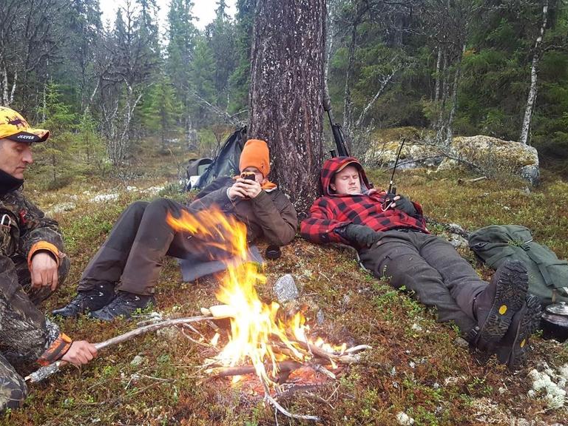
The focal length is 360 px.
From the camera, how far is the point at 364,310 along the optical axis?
3.65 metres

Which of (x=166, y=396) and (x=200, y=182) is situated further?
(x=200, y=182)

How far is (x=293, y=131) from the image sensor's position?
5.01m

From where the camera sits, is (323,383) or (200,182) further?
(200,182)

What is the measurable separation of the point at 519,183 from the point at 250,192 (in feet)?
32.5

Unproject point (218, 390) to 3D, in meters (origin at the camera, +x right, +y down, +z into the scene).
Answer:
(-0.48, 1.29, 2.60)

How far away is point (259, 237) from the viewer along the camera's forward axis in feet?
16.2

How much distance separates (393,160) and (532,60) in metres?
7.23

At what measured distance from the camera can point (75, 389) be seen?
2543 millimetres

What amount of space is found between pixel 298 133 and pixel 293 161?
387 millimetres

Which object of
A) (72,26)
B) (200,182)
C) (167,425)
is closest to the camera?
(167,425)

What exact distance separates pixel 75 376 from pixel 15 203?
172 cm

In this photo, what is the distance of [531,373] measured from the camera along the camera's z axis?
3.16 metres

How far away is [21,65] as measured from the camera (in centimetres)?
1474

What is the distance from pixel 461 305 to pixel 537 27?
55.5ft

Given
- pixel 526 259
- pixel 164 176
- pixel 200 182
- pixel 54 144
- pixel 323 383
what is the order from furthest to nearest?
pixel 164 176 > pixel 54 144 > pixel 200 182 > pixel 526 259 > pixel 323 383

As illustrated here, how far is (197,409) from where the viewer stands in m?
2.46

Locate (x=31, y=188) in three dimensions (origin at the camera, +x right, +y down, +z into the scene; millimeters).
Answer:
(-10069, -960, 13530)

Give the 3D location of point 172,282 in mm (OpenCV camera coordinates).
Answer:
(-1317, 813, 4160)

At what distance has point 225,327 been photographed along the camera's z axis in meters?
3.33

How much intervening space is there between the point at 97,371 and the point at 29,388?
1.55 ft

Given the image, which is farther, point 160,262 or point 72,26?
point 72,26

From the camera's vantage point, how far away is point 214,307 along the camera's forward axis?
3296 millimetres
